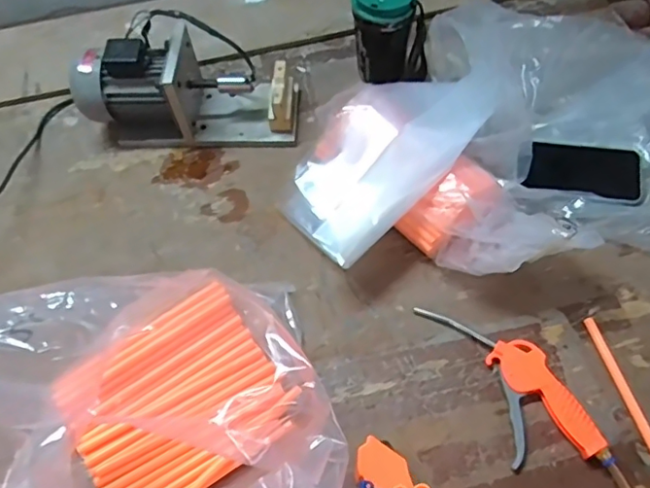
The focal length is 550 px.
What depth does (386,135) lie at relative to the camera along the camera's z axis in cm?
68.2

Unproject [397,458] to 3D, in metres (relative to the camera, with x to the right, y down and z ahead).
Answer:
(0.067, 0.198, 0.509)

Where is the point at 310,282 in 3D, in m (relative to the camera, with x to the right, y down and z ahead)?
(-0.018, 0.047, 0.675)

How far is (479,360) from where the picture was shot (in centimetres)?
61.5

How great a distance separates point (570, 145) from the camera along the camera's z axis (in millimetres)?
741

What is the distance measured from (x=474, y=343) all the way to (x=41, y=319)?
1.443 feet

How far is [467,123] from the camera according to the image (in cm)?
68.1

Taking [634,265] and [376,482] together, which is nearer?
[376,482]

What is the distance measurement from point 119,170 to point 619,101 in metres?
0.70

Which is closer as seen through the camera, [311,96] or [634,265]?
[634,265]

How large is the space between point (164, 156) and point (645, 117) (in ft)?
2.15

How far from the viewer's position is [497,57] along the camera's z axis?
2.195ft

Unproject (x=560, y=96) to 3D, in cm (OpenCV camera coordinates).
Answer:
(32.7, -20.5, 77.0)

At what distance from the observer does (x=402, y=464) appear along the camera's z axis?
1.664ft

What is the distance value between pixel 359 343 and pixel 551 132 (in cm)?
39.6

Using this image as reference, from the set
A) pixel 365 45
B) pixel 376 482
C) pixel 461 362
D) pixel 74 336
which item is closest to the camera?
pixel 74 336

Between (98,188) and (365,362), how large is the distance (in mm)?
436

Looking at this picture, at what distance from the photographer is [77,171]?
781mm

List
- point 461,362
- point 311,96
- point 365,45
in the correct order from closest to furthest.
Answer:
1. point 461,362
2. point 365,45
3. point 311,96

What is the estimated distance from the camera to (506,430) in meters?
0.57

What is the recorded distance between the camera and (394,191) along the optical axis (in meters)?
0.62

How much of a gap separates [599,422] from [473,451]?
141 mm

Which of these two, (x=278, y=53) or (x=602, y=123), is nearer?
(x=602, y=123)
